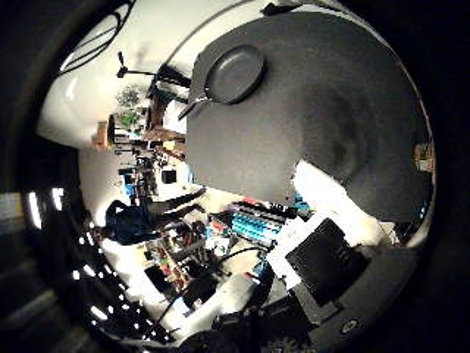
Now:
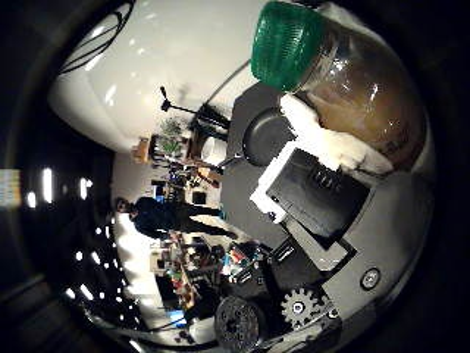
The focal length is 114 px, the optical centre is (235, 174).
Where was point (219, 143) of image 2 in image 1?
[181, 106]
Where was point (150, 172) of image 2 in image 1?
[114, 160]
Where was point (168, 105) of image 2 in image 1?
[124, 71]
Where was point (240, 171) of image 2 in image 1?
[204, 119]
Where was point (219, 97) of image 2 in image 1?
[179, 56]
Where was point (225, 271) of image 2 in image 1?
[209, 245]
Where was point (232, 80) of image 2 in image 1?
[195, 34]
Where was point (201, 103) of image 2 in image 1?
[160, 64]
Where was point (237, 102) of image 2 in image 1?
[199, 57]
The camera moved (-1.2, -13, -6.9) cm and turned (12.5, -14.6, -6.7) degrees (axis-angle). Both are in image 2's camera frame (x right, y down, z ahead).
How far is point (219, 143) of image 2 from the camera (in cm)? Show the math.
Same point in image 1: (181, 106)
Lens distortion: too large to triangulate
Estimated depth ≈ 117.3 cm
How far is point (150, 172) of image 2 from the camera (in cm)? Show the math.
Same point in image 1: (114, 160)
Lens distortion: too large to triangulate
Estimated depth ≈ 468.2 cm
